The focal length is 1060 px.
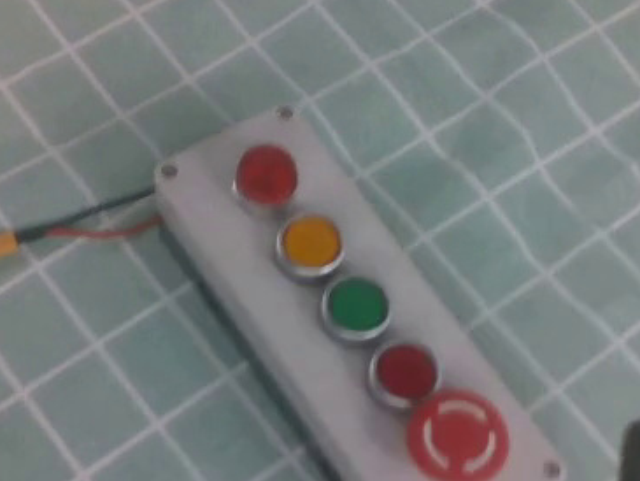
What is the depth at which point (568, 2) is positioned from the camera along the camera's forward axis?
23.01 inches

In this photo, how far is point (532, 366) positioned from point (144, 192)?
20.3cm

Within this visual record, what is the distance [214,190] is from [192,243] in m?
0.024

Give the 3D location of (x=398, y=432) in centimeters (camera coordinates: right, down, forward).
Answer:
(3.1, 7.5, 41.2)

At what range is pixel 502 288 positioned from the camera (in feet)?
1.688

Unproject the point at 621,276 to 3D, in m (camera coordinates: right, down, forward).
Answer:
(0.148, 0.018, 0.525)

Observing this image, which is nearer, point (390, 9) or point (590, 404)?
point (590, 404)

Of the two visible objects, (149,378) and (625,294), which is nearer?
(149,378)

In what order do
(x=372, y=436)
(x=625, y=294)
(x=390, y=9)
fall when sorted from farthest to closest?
(x=390, y=9), (x=625, y=294), (x=372, y=436)

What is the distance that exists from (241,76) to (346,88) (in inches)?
2.13

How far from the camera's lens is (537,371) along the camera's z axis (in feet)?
1.641

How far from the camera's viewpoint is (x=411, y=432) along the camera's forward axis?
39.7cm

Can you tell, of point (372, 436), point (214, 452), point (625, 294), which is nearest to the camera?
point (372, 436)

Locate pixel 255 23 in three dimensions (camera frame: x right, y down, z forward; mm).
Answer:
(-34, -112, 556)

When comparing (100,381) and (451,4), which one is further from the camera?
(451,4)

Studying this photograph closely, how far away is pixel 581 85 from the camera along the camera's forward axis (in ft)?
1.853

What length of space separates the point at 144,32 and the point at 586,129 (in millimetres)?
232

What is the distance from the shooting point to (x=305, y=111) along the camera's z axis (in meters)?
0.539

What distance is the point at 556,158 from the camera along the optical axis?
21.49 inches

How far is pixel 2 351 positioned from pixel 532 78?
0.300m

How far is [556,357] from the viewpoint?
50.4cm

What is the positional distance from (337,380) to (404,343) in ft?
0.099

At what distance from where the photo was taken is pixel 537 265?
20.53 inches
